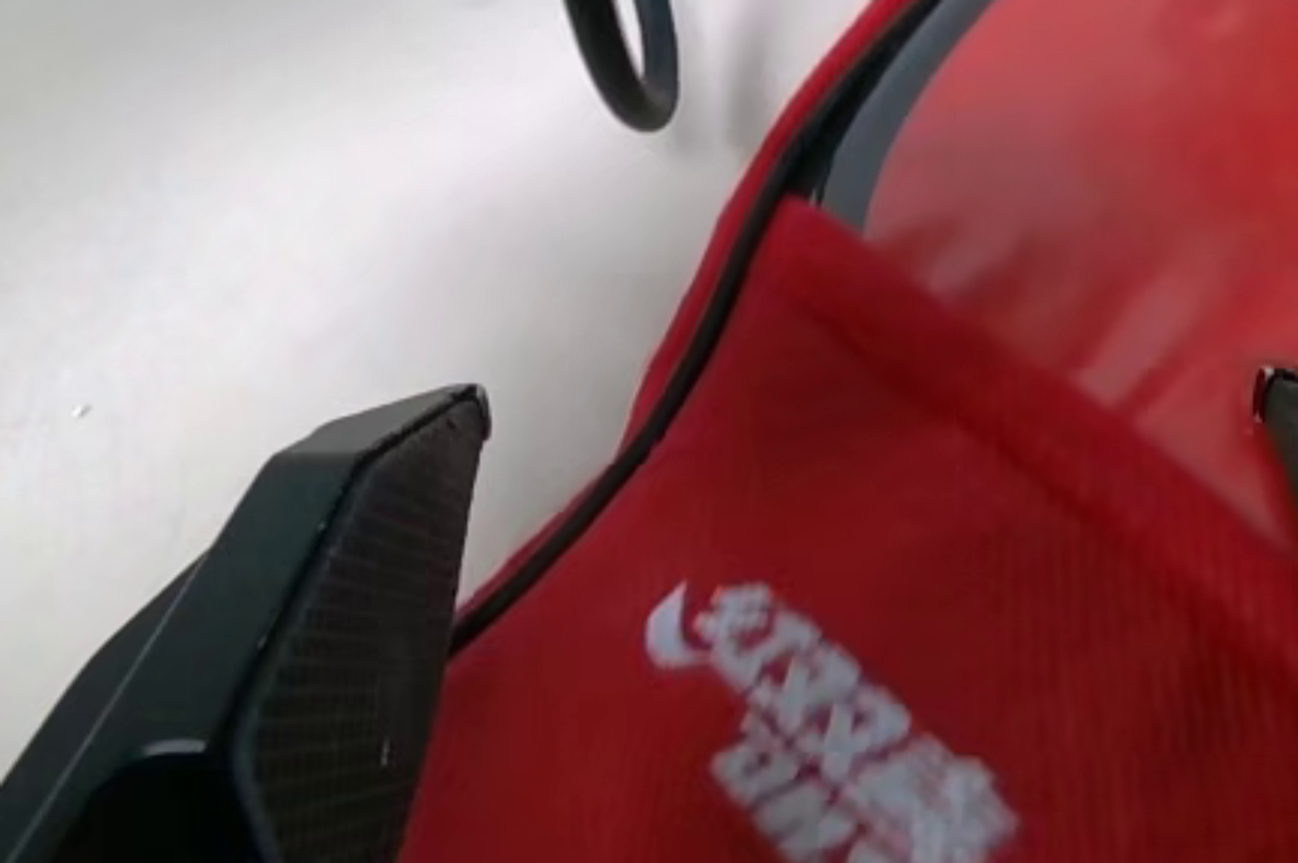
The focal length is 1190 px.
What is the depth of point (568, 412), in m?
0.14
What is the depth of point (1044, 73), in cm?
13.6
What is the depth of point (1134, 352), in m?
0.12
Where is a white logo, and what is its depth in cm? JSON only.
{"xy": [858, 798], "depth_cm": 9.7}
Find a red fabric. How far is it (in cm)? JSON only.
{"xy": [1077, 621], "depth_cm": 10.1}
